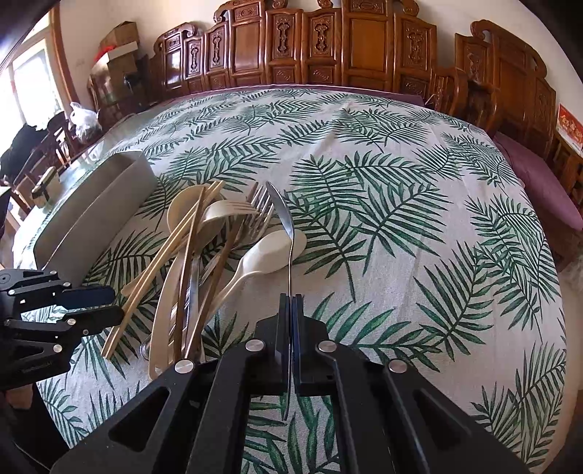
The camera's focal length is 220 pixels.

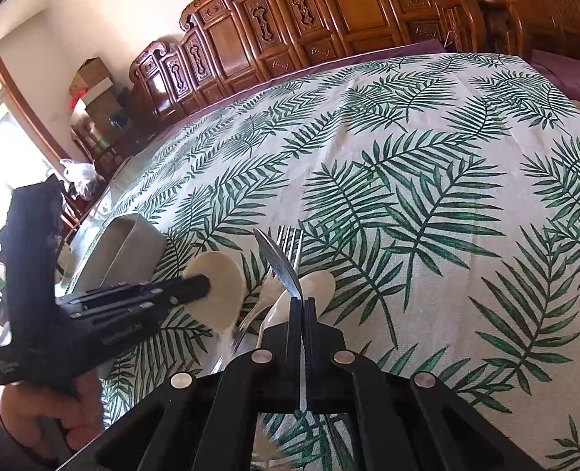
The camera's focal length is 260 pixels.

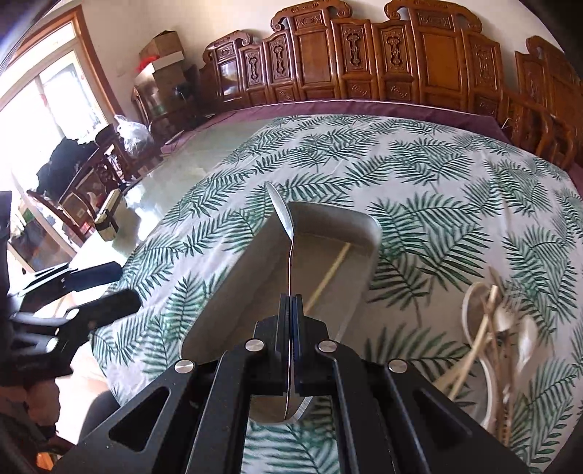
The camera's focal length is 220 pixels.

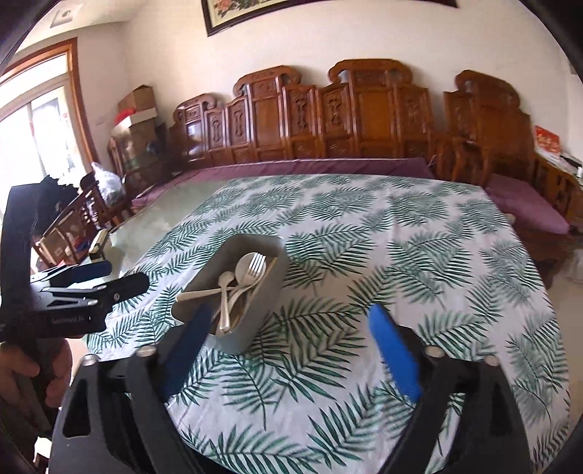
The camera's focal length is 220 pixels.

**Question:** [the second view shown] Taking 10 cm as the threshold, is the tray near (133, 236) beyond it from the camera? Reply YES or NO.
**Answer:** YES

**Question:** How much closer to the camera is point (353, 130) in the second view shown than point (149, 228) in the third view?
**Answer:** 14.7 cm

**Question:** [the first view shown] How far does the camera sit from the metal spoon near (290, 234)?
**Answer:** 16.9 cm

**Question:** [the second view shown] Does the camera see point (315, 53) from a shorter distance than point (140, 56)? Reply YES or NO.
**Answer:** YES

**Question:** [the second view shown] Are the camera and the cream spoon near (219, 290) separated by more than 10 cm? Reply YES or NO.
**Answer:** YES

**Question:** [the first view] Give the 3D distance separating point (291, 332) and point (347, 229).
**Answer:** 11.7 cm

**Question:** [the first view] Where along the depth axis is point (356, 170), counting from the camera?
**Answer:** 23.7 cm

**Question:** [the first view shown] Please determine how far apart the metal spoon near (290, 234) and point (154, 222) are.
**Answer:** 15.9 cm

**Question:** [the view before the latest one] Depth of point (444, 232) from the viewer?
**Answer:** 23.3 cm

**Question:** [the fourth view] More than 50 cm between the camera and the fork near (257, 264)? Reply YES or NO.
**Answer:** NO

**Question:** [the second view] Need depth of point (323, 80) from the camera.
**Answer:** 43.7 cm

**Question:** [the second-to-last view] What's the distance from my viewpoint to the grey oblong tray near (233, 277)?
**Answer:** 21.5 cm

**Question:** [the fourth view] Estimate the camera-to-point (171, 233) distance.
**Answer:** 59.9 cm

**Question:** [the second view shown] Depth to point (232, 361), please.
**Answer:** 7.5 cm

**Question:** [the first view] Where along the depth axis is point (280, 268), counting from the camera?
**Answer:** 16.8 cm

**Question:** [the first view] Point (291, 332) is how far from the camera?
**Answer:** 9.4 cm

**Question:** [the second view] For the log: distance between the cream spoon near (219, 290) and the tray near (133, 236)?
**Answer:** 14.5 cm

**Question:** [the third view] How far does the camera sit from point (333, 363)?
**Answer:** 7.2 cm

